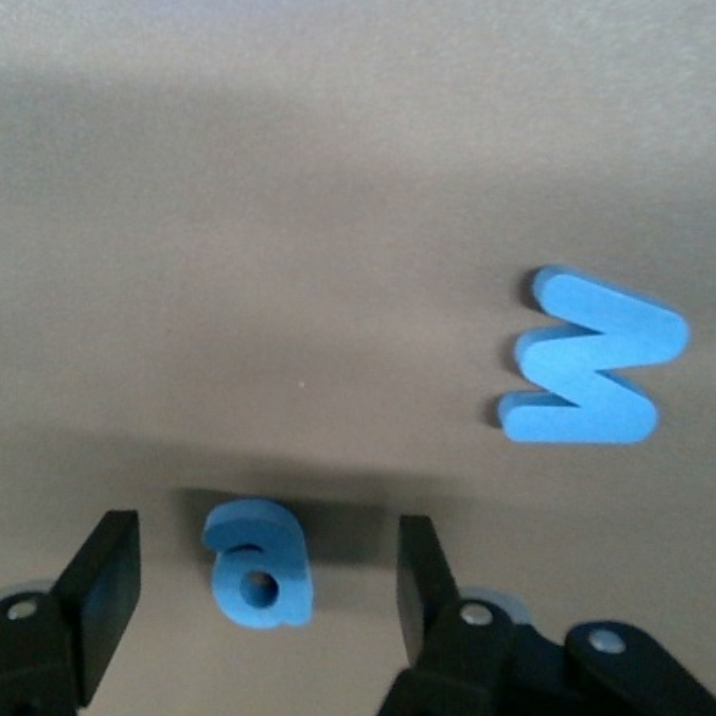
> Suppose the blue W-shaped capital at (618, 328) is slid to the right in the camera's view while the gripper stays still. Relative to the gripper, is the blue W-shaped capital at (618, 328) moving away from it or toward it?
away from it
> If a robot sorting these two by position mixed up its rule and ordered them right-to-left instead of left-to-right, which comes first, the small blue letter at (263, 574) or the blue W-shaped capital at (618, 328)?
the blue W-shaped capital
